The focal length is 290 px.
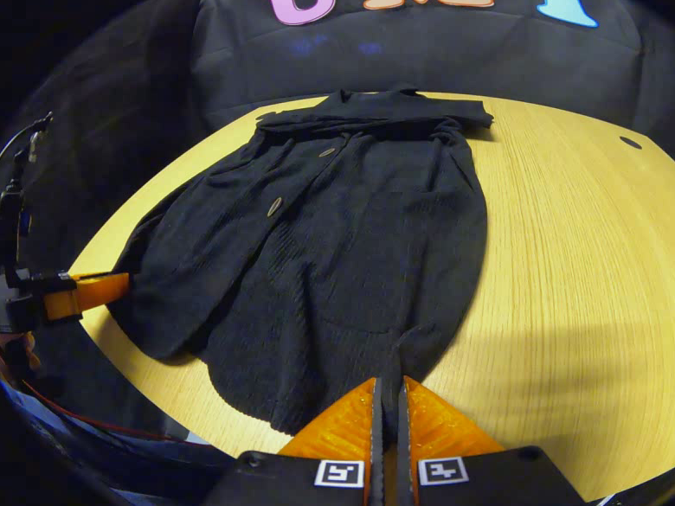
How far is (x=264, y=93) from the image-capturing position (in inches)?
32.92

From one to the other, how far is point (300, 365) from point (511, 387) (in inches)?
4.24

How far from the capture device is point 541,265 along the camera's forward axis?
15.2 cm

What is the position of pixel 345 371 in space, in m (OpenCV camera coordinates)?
(0.003, 0.068, 0.133)

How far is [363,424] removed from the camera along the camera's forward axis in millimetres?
88

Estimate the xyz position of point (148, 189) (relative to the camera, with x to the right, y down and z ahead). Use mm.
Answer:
(-365, -149, 443)

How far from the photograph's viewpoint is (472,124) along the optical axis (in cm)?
29.6

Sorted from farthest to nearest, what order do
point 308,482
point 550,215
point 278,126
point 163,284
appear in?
1. point 278,126
2. point 163,284
3. point 550,215
4. point 308,482

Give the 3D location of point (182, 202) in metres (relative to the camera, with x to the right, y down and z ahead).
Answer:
(-0.191, -0.075, 0.308)

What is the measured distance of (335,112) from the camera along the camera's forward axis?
343mm

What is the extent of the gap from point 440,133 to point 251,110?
0.847 metres

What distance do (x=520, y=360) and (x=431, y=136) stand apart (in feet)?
0.955

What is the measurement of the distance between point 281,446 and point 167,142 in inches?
47.76

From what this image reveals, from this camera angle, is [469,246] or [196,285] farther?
[196,285]

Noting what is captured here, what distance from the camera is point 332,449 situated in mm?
73

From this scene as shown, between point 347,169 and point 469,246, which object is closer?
point 469,246

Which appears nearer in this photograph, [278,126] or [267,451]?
[267,451]

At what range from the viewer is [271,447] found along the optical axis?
11.1 centimetres

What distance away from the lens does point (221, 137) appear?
1.861ft

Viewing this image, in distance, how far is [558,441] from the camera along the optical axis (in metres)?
0.074

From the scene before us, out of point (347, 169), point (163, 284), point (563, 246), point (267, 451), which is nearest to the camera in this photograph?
point (267, 451)

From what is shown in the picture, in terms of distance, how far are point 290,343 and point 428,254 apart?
10.6cm

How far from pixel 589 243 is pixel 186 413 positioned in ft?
1.040
